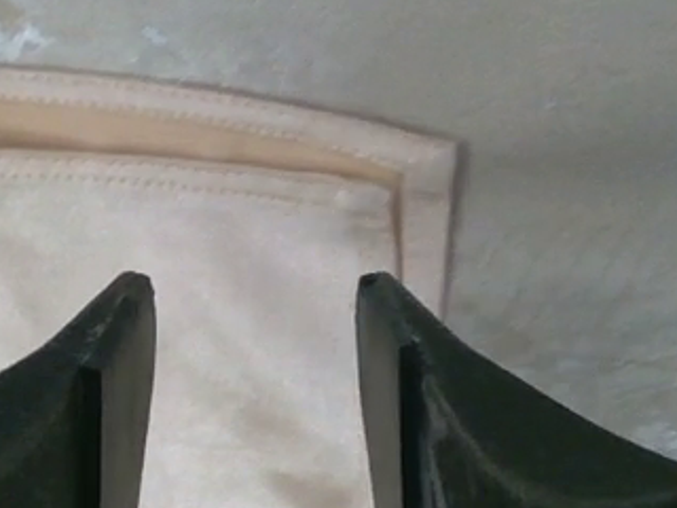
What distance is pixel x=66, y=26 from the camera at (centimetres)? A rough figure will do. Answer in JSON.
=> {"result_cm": 19}
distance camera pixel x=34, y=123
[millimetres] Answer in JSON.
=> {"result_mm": 203}
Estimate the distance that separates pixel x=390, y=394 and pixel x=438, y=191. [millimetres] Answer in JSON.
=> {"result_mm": 82}
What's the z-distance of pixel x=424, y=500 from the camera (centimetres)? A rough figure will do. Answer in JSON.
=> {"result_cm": 9}
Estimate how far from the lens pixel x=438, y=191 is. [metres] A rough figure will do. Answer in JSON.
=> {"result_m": 0.19}
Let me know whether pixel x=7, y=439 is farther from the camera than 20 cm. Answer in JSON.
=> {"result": false}
